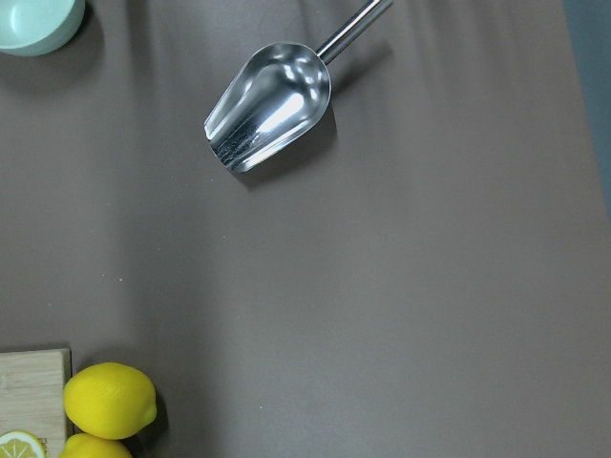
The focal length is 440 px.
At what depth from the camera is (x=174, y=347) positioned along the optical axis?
0.459 metres

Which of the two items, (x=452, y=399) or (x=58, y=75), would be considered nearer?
(x=452, y=399)

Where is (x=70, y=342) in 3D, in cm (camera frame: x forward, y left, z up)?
(46.1, 24.7, -12.0)

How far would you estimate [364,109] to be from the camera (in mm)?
483

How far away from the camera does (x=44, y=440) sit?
43.6 centimetres

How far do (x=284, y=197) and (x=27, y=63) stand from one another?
1.080 feet

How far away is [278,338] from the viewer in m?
0.458

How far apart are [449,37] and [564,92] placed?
0.139 metres

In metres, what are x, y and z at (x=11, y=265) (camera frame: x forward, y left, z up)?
(0.471, 0.316, -0.041)

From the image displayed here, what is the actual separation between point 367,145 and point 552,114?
8.02 inches

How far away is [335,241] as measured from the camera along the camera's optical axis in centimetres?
46.8

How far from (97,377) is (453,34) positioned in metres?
0.509

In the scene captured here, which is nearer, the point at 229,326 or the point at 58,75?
the point at 229,326

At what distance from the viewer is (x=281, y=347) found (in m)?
0.457

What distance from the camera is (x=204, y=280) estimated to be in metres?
0.466

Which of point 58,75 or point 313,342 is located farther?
point 58,75

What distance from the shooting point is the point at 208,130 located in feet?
1.522

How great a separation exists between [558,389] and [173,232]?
431 mm

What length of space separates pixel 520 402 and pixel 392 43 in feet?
1.324

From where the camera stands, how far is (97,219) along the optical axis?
47.5 cm

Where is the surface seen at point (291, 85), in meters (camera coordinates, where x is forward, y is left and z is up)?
(0.463, 0.016, 0.149)
